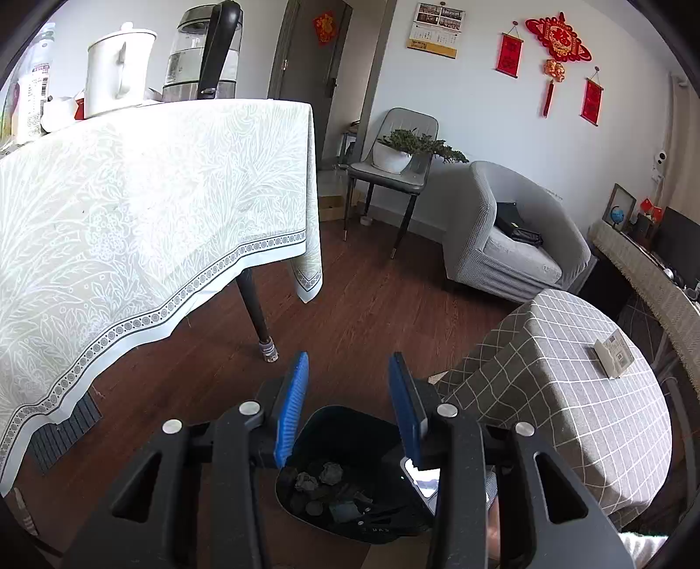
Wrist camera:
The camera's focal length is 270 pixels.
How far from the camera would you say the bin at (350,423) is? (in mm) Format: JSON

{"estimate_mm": 462}

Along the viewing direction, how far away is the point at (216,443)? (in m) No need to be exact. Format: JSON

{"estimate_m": 0.06}

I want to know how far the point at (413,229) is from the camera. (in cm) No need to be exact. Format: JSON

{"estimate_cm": 181}

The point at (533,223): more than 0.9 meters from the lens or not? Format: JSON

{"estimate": true}

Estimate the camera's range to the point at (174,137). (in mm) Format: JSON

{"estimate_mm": 207}

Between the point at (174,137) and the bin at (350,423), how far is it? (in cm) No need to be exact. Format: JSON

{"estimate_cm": 52}

